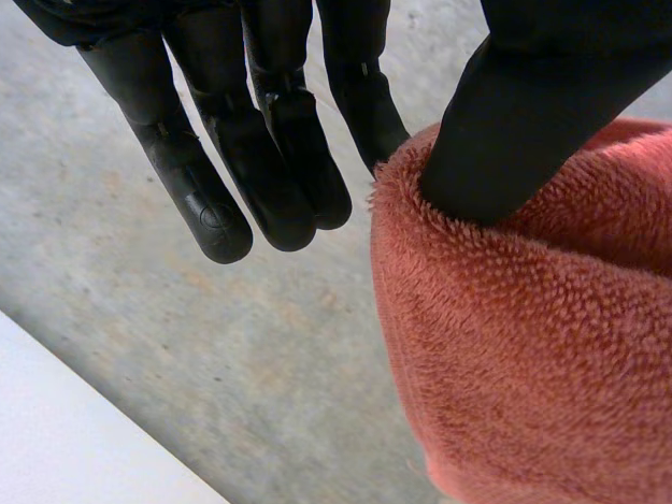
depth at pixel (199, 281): 63.7cm.
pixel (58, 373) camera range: 58.4cm.
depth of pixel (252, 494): 60.2cm.
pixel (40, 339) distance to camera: 63.1cm.
